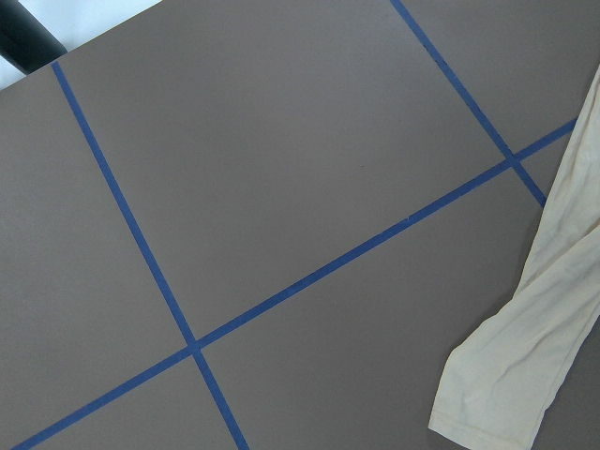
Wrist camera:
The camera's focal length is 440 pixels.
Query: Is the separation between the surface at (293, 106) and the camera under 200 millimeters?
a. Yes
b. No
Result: b.
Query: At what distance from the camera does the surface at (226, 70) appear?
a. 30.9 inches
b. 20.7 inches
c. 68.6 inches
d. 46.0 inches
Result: b.
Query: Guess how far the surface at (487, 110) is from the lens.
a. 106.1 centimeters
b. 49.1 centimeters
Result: b.
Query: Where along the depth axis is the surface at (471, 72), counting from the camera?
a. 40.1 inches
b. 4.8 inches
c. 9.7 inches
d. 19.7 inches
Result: d.
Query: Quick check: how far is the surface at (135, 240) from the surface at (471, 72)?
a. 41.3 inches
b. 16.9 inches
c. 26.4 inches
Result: b.
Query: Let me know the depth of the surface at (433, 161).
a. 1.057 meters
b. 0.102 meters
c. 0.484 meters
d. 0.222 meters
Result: c.
